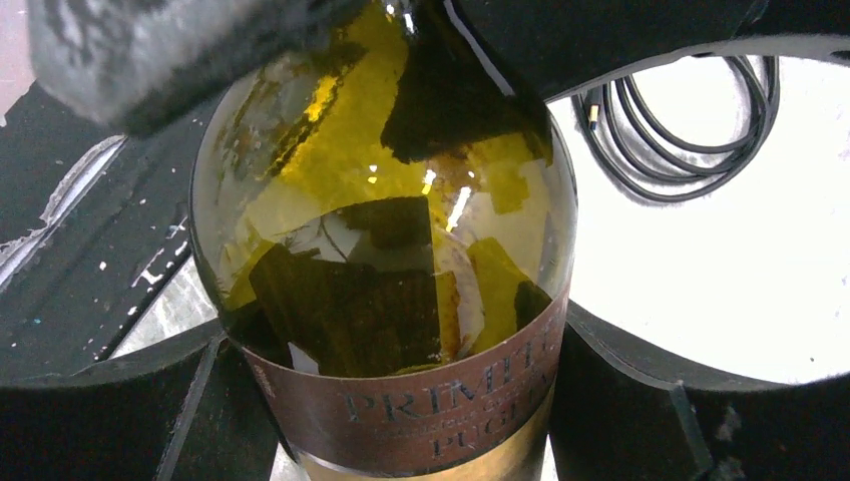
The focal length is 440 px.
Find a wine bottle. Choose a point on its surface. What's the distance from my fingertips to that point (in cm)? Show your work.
Where the fingertips would meet: pixel (416, 293), depth ≈ 14.9 cm
Wine bottle: pixel (385, 182), depth ≈ 5.9 cm
Forward = object depth − fingertip depth = 5.9 − 14.9 = -9.0 cm
Right of the fingertips ≈ -0.1 cm
Down from the fingertips ≈ -2.6 cm
Distance = √(forward² + right² + down²) = √((-9.0)² + (-0.1)² + (-2.6)²) = 9.4 cm
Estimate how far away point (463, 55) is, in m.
0.06
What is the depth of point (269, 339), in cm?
6.7
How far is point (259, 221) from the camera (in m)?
0.06
